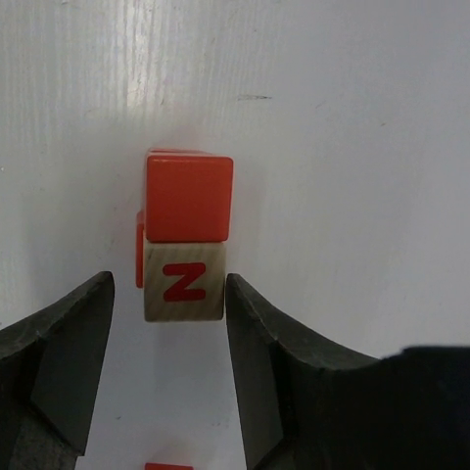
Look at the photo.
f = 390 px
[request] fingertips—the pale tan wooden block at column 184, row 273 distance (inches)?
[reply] 0.6 in
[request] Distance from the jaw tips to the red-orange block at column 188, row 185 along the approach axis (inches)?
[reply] 0.6 in
